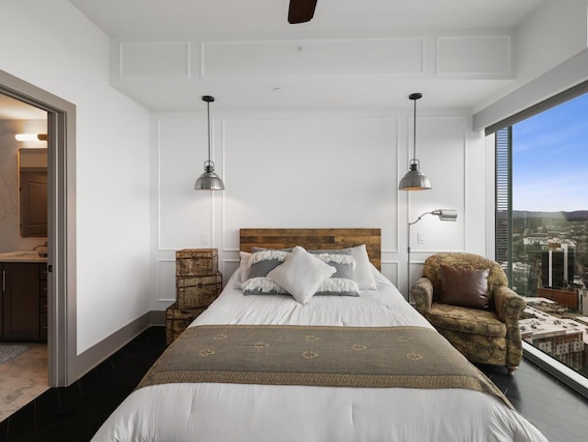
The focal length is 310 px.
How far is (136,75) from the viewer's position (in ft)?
9.75

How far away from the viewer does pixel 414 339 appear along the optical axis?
69.5 inches

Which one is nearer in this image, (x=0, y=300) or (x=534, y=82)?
(x=534, y=82)

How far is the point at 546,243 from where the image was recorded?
2.98 metres

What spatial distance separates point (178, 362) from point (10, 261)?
3.00 metres

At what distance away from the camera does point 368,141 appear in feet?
12.0

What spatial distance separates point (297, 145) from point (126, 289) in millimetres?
2496

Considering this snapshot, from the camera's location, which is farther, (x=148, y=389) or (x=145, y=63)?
(x=145, y=63)

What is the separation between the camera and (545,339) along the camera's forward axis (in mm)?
2982

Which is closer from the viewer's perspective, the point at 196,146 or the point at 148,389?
the point at 148,389

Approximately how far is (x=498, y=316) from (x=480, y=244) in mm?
1045

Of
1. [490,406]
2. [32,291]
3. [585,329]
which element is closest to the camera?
[490,406]

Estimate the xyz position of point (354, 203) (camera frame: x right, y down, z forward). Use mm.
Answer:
(726, -209, 3667)

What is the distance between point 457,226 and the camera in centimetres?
363

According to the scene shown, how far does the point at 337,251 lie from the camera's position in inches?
128

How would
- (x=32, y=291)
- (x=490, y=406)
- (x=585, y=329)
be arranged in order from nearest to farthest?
(x=490, y=406), (x=585, y=329), (x=32, y=291)

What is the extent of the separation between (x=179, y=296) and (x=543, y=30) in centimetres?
411

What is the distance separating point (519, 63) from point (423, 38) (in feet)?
2.92

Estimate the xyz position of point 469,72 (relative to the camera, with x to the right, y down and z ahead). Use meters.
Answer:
(1.62, -1.36, 2.83)

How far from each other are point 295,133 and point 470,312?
264 cm

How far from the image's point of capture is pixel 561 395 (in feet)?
7.84

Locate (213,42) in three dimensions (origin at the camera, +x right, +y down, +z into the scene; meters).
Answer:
(-0.75, -1.66, 2.90)

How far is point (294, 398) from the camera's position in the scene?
136 cm
